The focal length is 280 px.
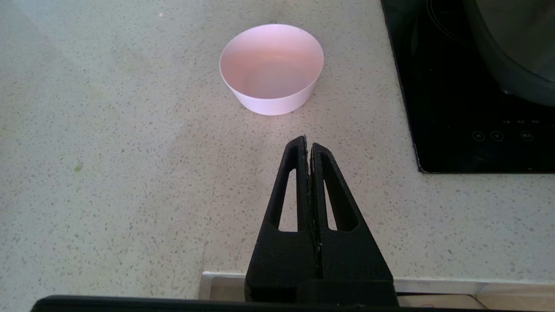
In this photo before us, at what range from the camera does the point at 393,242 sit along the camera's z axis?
0.264 meters

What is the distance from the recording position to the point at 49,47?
42.5 centimetres

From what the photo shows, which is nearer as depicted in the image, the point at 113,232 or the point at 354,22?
the point at 113,232

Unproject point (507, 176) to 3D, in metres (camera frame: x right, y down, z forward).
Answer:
(0.236, 0.018, 0.288)

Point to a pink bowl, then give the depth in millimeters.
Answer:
(271, 66), 367 millimeters

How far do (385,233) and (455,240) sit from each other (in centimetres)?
6.4

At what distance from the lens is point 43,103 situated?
0.372 metres

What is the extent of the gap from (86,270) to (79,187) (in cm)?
9.4

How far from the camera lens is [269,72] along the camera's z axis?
0.365 meters

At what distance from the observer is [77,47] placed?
0.421 metres

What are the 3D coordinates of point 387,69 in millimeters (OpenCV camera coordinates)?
(143, -118, 368)

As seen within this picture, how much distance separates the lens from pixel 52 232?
0.287 meters

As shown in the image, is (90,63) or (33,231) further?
(90,63)

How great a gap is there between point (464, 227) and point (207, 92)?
0.323 m

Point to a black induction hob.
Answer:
[455,108]

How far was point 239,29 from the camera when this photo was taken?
0.423m

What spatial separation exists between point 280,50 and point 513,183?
30.0cm

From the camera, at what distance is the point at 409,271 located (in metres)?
0.251
